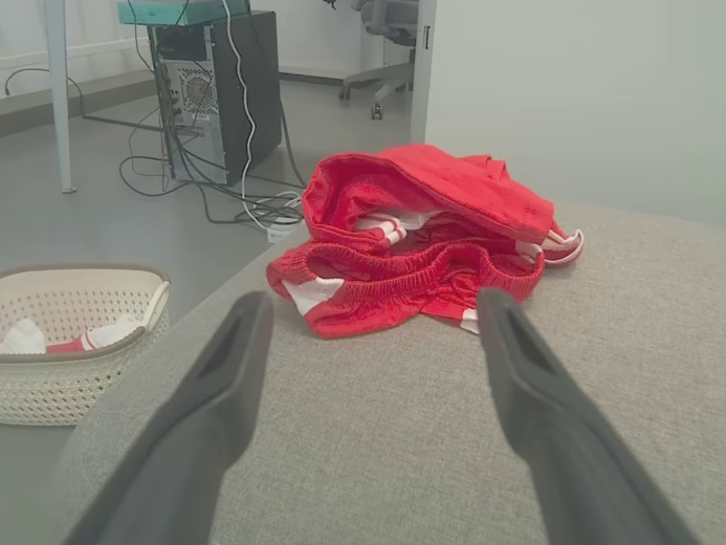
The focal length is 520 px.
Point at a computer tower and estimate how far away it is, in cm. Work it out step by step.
Location: (203, 117)
Opposite edges: (211, 21), (233, 183)
Span in the image = sqrt((233 - 211)^2 + (183 - 21)^2) = 163 px
Physical span ≈ 46.6 cm
Depth = focal length * physical span / span in the image = 520 * 46.6 / 163 = 148.7 cm
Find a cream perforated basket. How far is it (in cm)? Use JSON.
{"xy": [36, 390], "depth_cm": 68.6}
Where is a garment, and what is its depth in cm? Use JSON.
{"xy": [432, 231], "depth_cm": 37.9}
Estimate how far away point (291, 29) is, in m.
3.119
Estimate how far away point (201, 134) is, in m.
1.531
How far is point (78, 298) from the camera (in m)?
0.868
